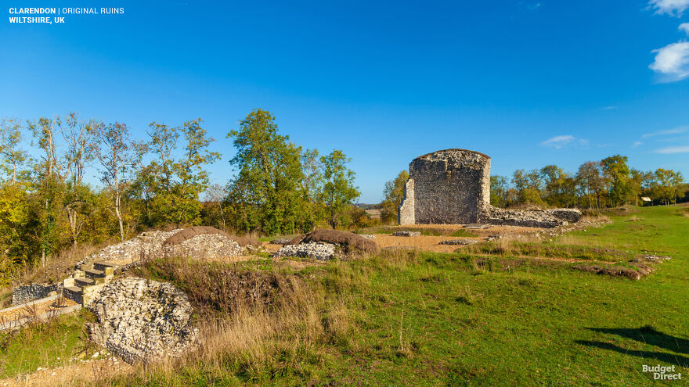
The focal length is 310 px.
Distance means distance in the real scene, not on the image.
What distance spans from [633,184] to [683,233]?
34.0 m

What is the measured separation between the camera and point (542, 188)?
51469 millimetres

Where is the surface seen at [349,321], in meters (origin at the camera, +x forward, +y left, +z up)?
(5.82, -0.10, -2.45)

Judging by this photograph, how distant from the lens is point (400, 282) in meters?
8.33

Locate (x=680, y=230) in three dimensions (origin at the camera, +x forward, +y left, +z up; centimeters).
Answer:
(1563, -1721, -188)

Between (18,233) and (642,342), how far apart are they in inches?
1247

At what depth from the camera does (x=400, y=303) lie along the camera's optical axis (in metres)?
6.82

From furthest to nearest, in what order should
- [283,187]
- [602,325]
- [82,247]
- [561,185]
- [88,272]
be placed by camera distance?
1. [561,185]
2. [283,187]
3. [82,247]
4. [88,272]
5. [602,325]

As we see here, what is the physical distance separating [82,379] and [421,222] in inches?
1065

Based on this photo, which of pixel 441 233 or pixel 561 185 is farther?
pixel 561 185

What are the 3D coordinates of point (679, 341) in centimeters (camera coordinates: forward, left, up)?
(448, -493, -217)

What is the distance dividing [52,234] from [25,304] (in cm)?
1754

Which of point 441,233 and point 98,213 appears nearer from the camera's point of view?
point 441,233

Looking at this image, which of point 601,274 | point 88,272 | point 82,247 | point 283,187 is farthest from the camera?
point 283,187

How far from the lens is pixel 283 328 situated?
5855 mm

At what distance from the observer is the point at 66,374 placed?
545 centimetres

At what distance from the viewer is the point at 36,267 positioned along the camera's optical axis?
1916 cm

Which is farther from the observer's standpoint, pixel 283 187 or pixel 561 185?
pixel 561 185

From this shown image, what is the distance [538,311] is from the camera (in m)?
5.84

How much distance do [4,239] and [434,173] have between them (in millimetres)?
32695

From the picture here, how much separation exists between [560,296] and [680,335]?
1.86 metres

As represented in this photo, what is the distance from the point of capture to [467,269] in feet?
30.3

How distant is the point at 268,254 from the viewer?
1305 cm
